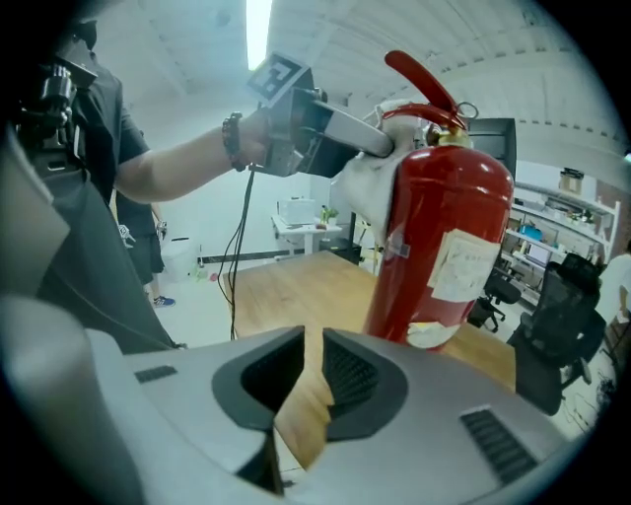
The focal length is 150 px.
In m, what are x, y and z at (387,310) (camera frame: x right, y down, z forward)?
(0.083, 0.067, 0.151)

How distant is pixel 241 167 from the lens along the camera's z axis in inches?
7.52

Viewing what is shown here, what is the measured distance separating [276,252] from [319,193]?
1.215m

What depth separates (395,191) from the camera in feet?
0.447

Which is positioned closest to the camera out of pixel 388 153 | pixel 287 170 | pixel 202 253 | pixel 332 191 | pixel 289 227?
pixel 388 153

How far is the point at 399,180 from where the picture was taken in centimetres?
12.7

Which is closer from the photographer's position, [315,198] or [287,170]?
[287,170]

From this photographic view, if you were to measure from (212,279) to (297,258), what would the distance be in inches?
67.15

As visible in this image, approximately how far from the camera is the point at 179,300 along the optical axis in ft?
4.461

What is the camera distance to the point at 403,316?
0.437ft

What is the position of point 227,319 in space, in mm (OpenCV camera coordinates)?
(-850, 670, 1263)

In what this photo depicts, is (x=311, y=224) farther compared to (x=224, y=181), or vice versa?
(x=224, y=181)

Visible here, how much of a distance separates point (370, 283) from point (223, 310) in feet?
4.897

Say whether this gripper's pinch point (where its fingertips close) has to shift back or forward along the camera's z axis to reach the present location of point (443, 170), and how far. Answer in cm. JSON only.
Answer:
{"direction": "back", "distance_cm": 2.2}

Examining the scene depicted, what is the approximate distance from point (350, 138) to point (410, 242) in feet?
0.394

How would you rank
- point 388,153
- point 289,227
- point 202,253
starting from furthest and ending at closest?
point 202,253 > point 289,227 > point 388,153

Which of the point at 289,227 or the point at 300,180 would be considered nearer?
the point at 289,227

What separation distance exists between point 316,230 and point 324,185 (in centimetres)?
84.7

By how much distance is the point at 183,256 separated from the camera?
1685 mm

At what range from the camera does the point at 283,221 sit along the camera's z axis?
1.568 metres

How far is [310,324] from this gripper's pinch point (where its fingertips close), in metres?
0.327

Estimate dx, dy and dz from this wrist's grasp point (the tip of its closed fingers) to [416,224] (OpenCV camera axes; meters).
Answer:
(0.096, -0.076, 0.007)

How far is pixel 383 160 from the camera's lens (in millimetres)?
141

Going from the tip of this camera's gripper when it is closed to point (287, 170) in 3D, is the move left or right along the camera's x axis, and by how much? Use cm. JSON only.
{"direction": "left", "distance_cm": 2.7}

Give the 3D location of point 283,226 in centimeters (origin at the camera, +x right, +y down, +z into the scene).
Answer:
(-30.2, -24.0, 143.7)

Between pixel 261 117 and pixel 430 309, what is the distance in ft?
0.908

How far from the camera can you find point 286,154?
0.158 m
